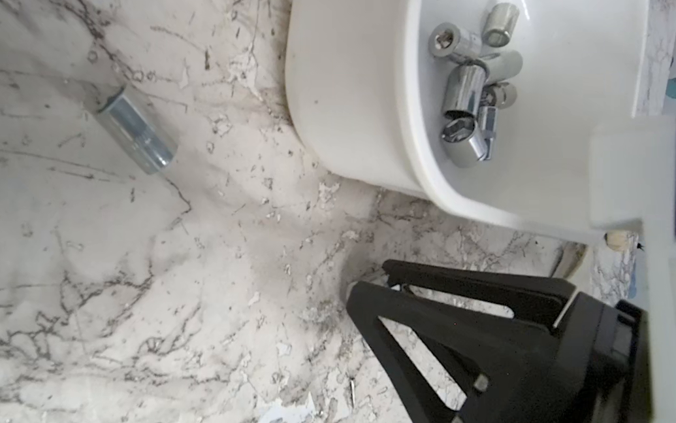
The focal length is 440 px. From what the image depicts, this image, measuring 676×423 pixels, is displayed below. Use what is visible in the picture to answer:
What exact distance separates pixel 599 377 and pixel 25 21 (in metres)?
0.198

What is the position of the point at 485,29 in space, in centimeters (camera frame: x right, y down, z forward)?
(8.5, -10.5, 29.7)

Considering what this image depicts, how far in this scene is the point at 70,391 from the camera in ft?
0.410

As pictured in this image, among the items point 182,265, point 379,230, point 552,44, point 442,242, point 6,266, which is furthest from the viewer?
point 552,44

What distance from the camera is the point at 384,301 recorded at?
19.0 cm

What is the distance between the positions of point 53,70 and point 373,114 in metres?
0.096

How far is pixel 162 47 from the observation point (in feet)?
0.447

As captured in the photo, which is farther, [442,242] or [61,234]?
[442,242]

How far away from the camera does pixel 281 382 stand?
200 millimetres

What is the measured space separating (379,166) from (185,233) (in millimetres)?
72

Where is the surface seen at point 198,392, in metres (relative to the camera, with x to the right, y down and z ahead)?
(-0.055, 0.066, 0.165)

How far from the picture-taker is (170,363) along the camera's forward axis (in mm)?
153

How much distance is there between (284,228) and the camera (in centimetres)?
19.0

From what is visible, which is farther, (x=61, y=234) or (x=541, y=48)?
(x=541, y=48)

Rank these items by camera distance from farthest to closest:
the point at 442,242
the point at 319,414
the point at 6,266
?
the point at 442,242, the point at 319,414, the point at 6,266

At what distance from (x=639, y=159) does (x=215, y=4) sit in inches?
5.20

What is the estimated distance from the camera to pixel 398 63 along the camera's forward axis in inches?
5.04

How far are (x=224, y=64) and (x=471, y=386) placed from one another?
0.148m

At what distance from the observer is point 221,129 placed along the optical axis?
159mm

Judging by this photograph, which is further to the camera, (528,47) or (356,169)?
(528,47)

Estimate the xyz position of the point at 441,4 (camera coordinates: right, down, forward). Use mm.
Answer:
(53, -107, 260)

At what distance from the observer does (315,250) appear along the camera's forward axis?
208 millimetres
